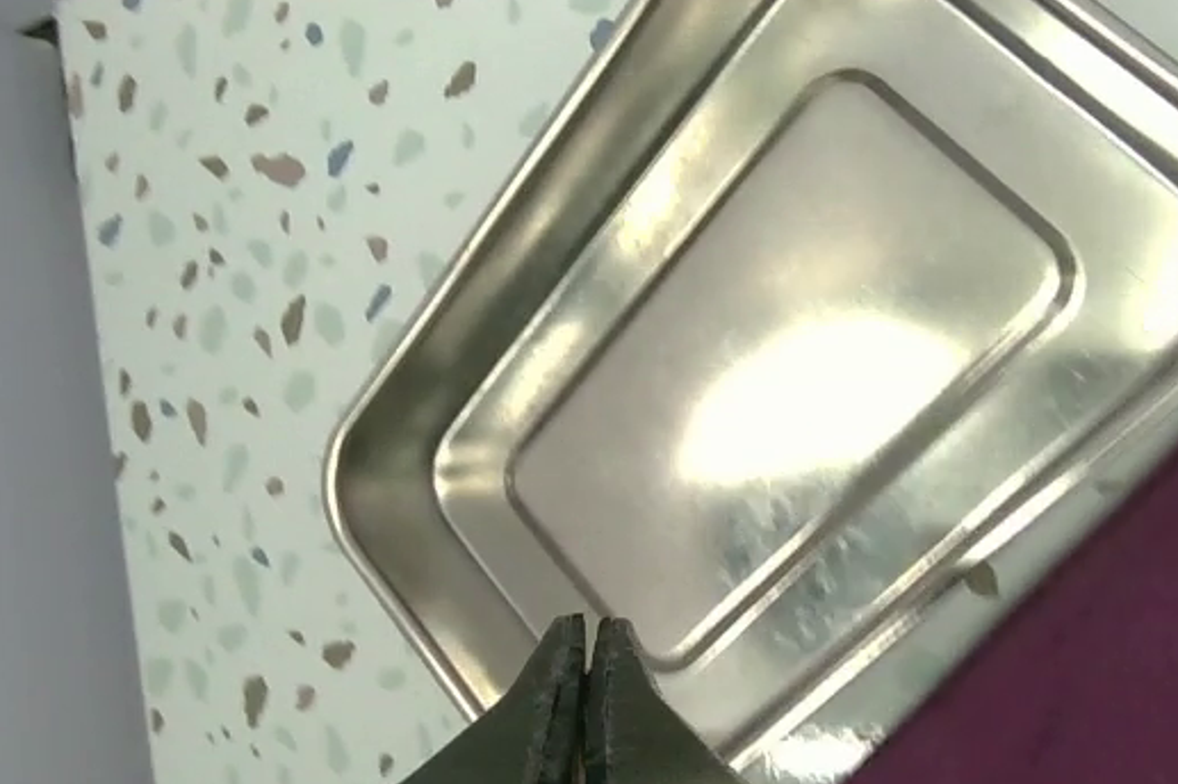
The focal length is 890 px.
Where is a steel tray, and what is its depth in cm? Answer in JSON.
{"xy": [873, 235], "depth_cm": 24.2}
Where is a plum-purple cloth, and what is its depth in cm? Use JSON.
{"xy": [1167, 703], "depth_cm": 21.7}
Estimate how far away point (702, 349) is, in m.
0.27
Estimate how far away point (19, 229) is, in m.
0.43
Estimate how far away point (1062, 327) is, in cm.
22.1
